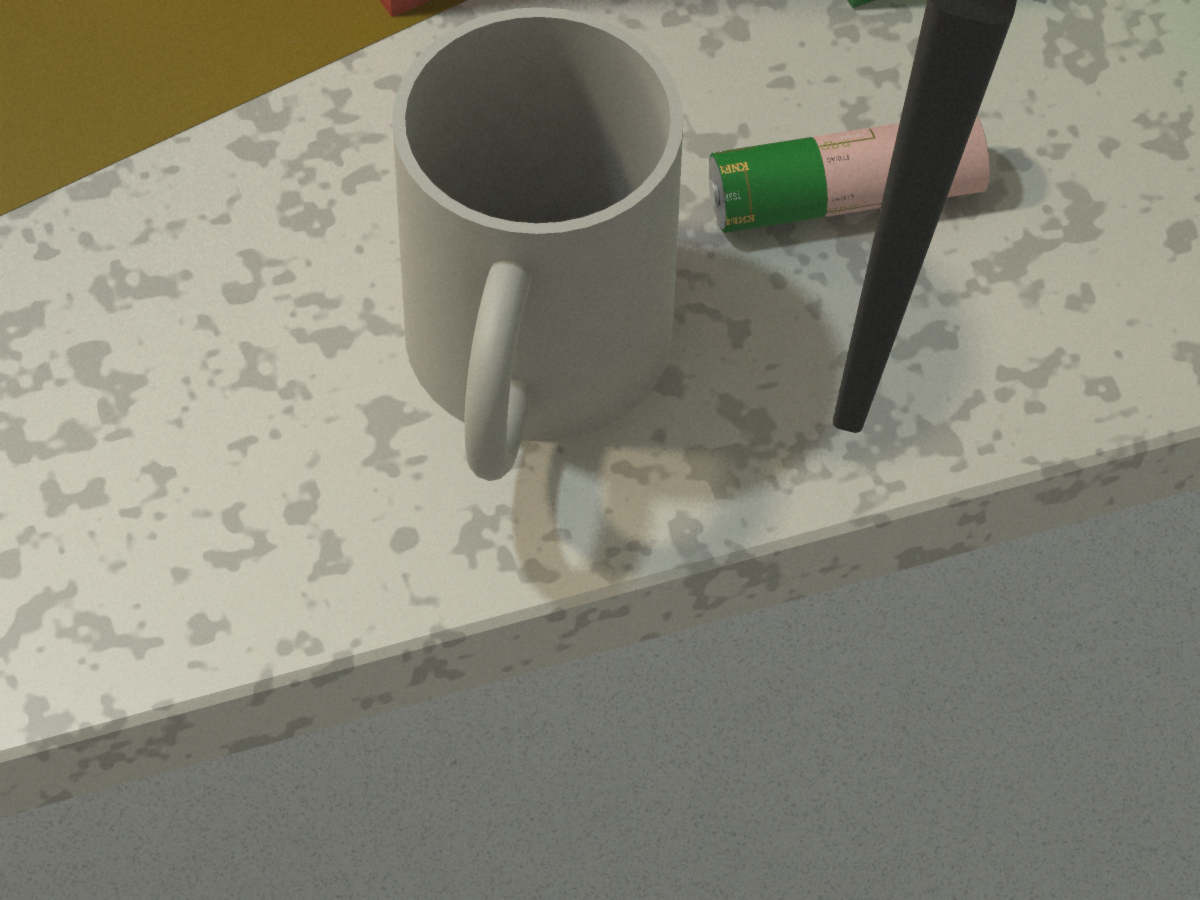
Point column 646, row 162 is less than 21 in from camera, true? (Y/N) N
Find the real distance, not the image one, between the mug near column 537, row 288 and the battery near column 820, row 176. Roughly 4.3 in in a straight line.
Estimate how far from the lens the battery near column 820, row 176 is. About 34.8 in.
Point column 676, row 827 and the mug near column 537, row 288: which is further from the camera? point column 676, row 827
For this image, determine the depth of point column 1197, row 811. Roughly 70.9 in.
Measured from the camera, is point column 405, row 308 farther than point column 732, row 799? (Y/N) N
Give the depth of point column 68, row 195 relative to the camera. I'd estimate 35.5 in.
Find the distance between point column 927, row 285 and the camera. Maybe 35.0 in.
